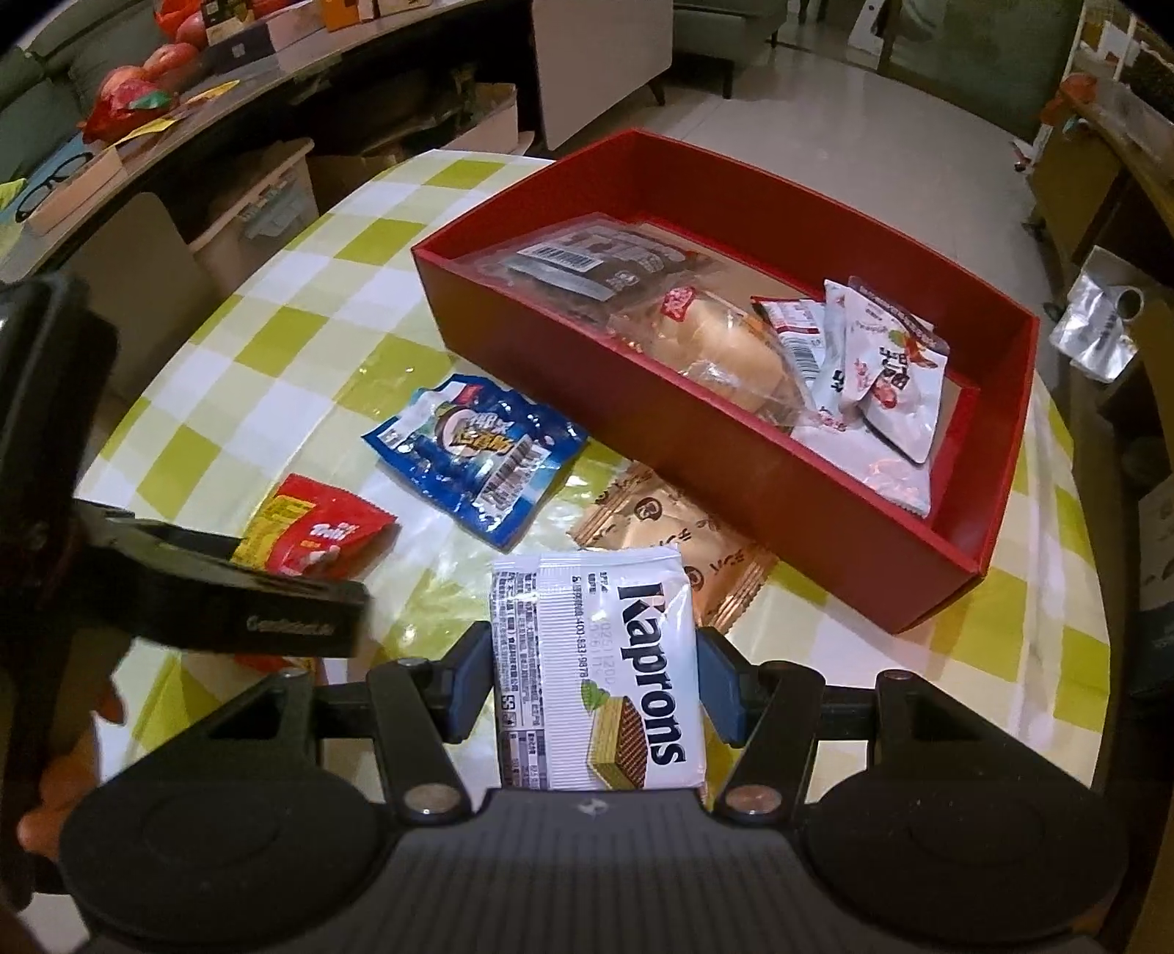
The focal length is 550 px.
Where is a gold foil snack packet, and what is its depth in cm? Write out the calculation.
Location: (637, 511)
Opposite edges: (600, 497), (751, 600)
Size in the image = sqrt((751 - 600)**2 + (600 - 497)**2) = 183 px
Physical size ~ 7.8 cm
Depth = focal length * physical size / size in the image = 550 * 7.8 / 183 = 23.4 cm
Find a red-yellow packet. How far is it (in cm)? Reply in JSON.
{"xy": [312, 528], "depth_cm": 21.9}
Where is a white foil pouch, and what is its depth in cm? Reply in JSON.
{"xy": [596, 700], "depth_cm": 12.5}
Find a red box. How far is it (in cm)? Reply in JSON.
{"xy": [890, 564], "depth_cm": 17.6}
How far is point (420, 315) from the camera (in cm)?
31.0
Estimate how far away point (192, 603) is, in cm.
11.0
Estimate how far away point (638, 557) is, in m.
0.14
